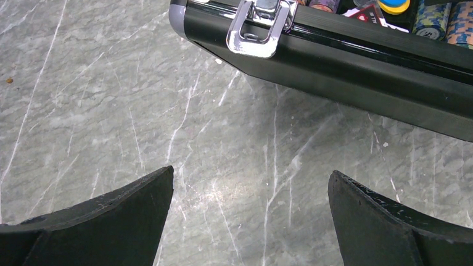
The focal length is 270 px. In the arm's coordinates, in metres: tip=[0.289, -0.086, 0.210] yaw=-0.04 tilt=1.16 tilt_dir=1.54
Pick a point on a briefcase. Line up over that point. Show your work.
Briefcase: pixel (356, 60)
Going straight down, the gripper lands at: (259, 199)
Offset right in the picture: about 0.058 m
Offset up in the picture: about 0.058 m
Picture right, in the arm's axes = (cos(yaw), sin(yaw)) = (cos(-0.04), sin(-0.04)) = (0.999, -0.040)
Picture up, in the arm's axes = (-sin(yaw), cos(yaw)) = (0.040, 0.999)
Move = offset right * picture right + offset up * picture up = 0.058 * (0.999, -0.040) + 0.058 * (0.040, 0.999) = (0.060, 0.056) m
New position = tip + move = (0.289, -0.086) + (0.060, 0.056) = (0.349, -0.030) m
Distance to move = sqrt(0.060^2 + 0.056^2) = 0.082 m
Lined up to begin with (within 0.02 m)? 0.082 >= 0.02, so no
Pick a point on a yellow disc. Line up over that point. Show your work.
Yellow disc: pixel (394, 11)
Going straight down, the gripper lands at: (259, 199)
Offset right in the picture: about 0.191 m
Offset up in the picture: about 0.263 m
Picture right, in the arm's axes = (cos(yaw), sin(yaw)) = (cos(-0.04), sin(-0.04)) = (0.999, -0.040)
Picture up, in the arm's axes = (-sin(yaw), cos(yaw)) = (0.040, 0.999)
Move = offset right * picture right + offset up * picture up = 0.191 * (0.999, -0.040) + 0.263 * (0.040, 0.999) = (0.201, 0.255) m
New position = tip + move = (0.289, -0.086) + (0.201, 0.255) = (0.490, 0.169) m
Distance to move = sqrt(0.201^2 + 0.255^2) = 0.325 m
Lined up to begin with (within 0.02 m)? 0.325 >= 0.02, so no
